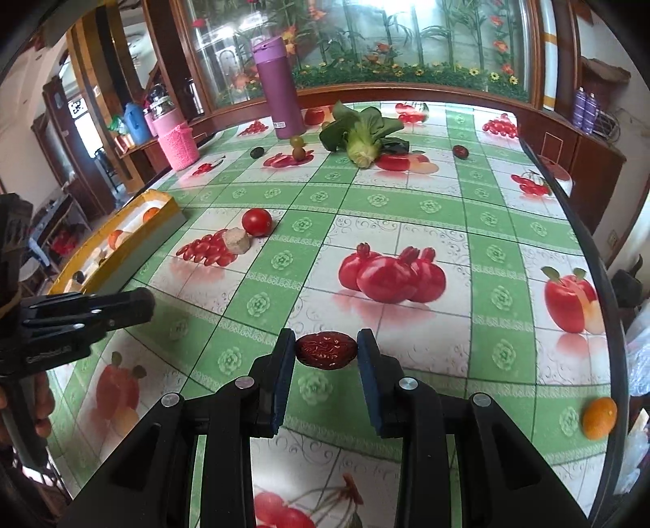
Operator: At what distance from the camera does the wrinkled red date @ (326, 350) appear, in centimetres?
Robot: 11.5
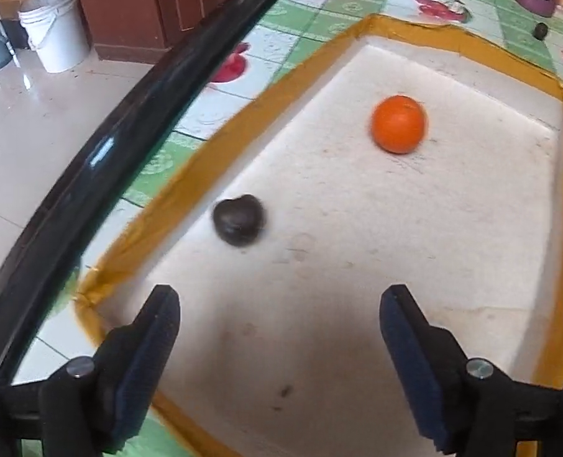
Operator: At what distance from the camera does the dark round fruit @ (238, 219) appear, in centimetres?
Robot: 18.0
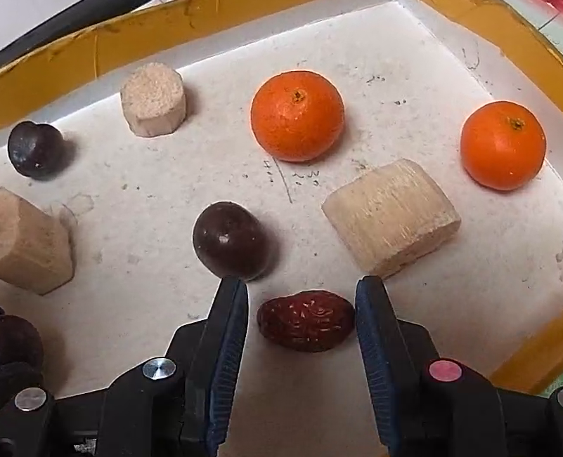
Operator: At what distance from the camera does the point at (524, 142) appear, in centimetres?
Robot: 13.8
